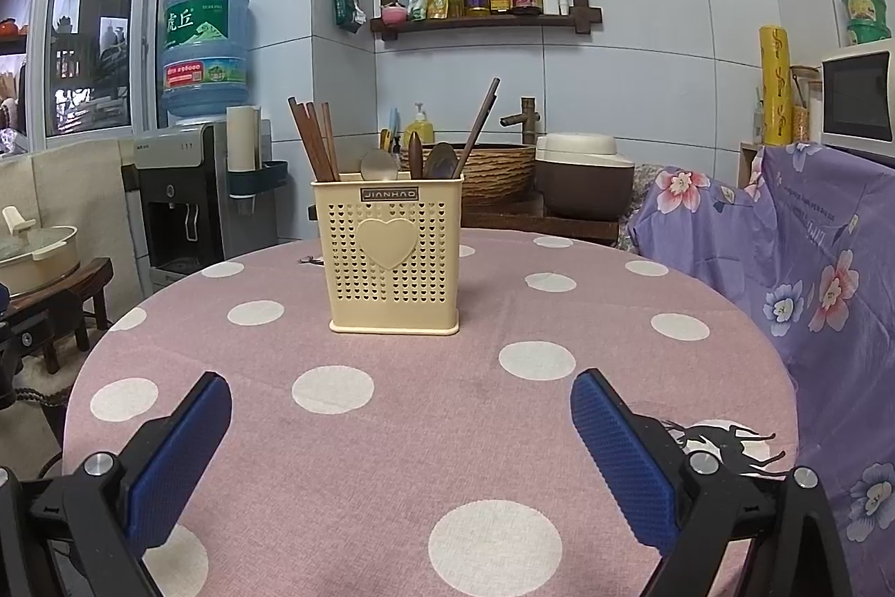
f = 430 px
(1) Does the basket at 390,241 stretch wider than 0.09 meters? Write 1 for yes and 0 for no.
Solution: 1
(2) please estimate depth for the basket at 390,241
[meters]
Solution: It's 0.395 meters away.
